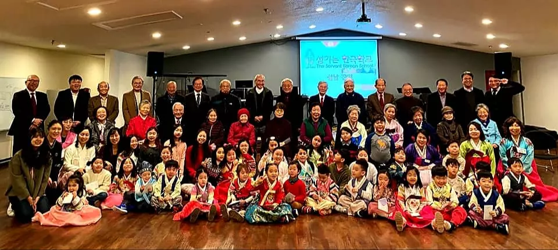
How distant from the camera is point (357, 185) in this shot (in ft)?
11.6

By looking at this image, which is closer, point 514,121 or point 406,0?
point 514,121

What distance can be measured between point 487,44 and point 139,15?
28.5 feet

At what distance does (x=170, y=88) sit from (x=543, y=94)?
10.7 metres

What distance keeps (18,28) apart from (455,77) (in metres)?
11.0

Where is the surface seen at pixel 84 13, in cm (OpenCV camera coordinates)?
(-292, -168, 500)

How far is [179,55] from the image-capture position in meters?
10.5

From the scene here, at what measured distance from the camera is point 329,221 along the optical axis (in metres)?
3.27

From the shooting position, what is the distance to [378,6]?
7.03m

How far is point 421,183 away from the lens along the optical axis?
330 cm

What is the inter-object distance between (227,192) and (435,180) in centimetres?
213

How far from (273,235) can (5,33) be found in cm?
631

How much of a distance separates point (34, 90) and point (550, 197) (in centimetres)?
669

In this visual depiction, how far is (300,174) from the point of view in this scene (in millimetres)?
3910

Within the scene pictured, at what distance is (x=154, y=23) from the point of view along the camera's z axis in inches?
237

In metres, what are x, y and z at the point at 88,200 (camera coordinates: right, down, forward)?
(-2.12, 0.84, 3.69)

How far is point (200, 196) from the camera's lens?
3.57m

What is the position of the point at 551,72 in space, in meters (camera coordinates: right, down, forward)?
(7.87, -1.53, 9.62)

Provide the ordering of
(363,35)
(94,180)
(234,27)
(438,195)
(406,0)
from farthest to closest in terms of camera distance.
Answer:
1. (363,35)
2. (234,27)
3. (406,0)
4. (94,180)
5. (438,195)

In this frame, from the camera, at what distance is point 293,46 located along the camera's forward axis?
10500mm

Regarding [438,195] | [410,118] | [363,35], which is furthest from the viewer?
[363,35]

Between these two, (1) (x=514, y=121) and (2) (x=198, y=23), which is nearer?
(1) (x=514, y=121)

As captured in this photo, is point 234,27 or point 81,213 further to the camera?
point 234,27
